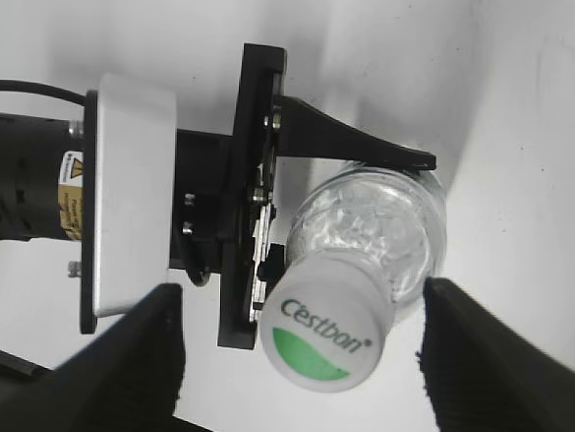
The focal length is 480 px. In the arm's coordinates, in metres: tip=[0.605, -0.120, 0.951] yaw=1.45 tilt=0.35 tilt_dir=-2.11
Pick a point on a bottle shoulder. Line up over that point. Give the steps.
Bottle shoulder: pixel (371, 225)
Where the gripper would land: (303, 319)
Error right in the image ≈ 0.008 m
Error up in the image ≈ 0.009 m
Image right, in the arm's axes = (cos(yaw), sin(yaw)) = (cos(1.45), sin(1.45)) = (0.121, 0.993)
Image up, in the arm's axes = (-sin(yaw), cos(yaw)) = (-0.993, 0.121)
Move = error right × image right + error up × image up = 0.008 × (0.121, 0.993) + 0.009 × (-0.993, 0.121) = (-0.008, 0.009) m
Goal = tip + move = (0.605, -0.120) + (-0.008, 0.009) = (0.597, -0.111) m
Distance to move = √((-0.008)² + 0.009²) = 0.012 m
Lined up before moving (within 0.02 m)? 0.012 < 0.02, so yes
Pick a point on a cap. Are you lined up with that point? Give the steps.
Cap: pixel (328, 333)
Where the gripper would land: (303, 319)
Error right in the image ≈ 0.008 m
Error up in the image ≈ -0.001 m
Image right, in the arm's axes = (cos(yaw), sin(yaw)) = (cos(1.45), sin(1.45)) = (0.121, 0.993)
Image up, in the arm's axes = (-sin(yaw), cos(yaw)) = (-0.993, 0.121)
Move = error right × image right + error up × image up = 0.008 × (0.121, 0.993) + (-0.001) × (-0.993, 0.121) = (0.002, 0.008) m
Goal = tip + move = (0.605, -0.120) + (0.002, 0.008) = (0.607, -0.112) m
Distance to move = √(0.002² + 0.008²) = 0.008 m
Lined up (within 0.02 m)? 0.008 < 0.02, so yes
